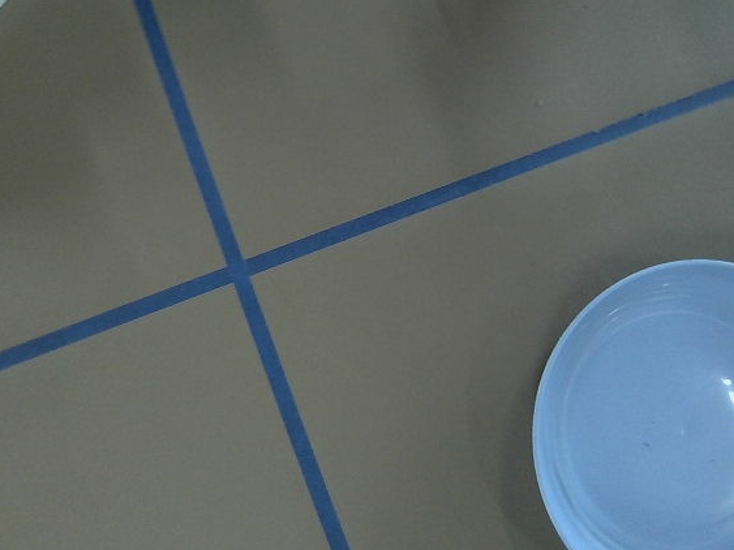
point (200, 137) ↔ point (425, 63) distance (inches) ... 5.7
point (425, 63) distance to camera (inches) ... 14.5
range to point (196, 181) (inches) ... 14.0
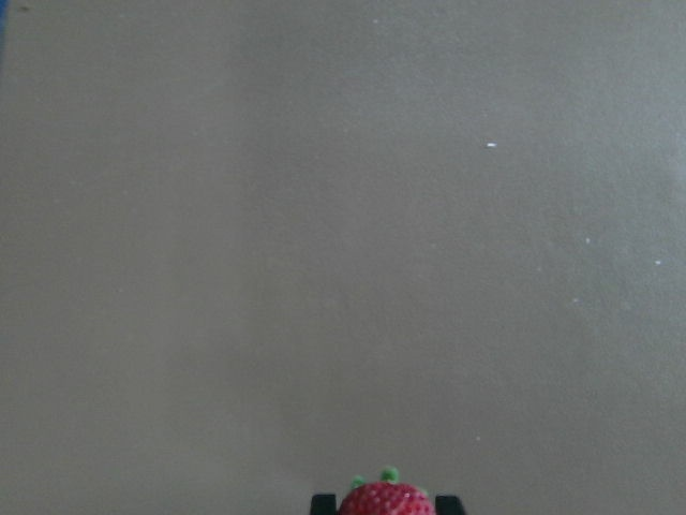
point (409, 247) ↔ point (23, 220) distance (inches) ... 5.4
point (184, 433) distance to camera (inches) ... 6.6
range to point (409, 247) (inches) ... 6.5
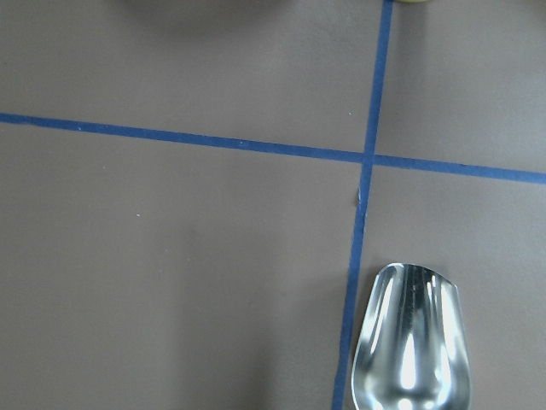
point (36, 257) ↔ point (412, 26) distance (inches) ... 17.2
point (250, 386) distance to camera (inches) ... 14.7
range to point (412, 26) (inches) ... 15.1
